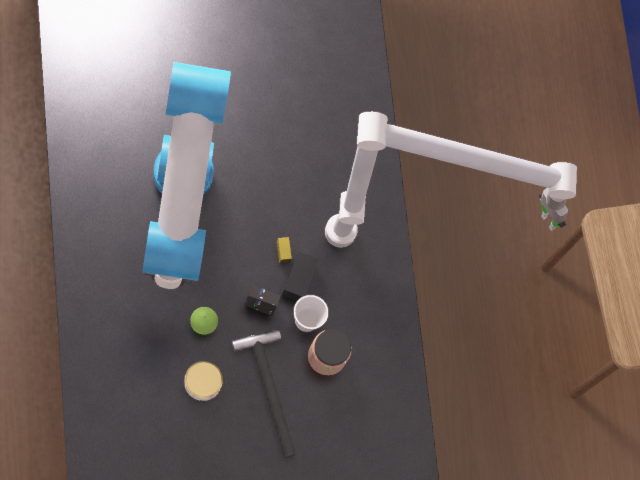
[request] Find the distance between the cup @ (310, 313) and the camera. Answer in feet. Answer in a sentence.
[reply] Relative to the camera, the cup @ (310, 313) sits at a depth of 12.9 ft.
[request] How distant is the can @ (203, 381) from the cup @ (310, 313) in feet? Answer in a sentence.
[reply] From the cup @ (310, 313) to the can @ (203, 381) it is 1.0 ft.
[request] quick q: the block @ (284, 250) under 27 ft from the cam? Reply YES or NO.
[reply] YES.
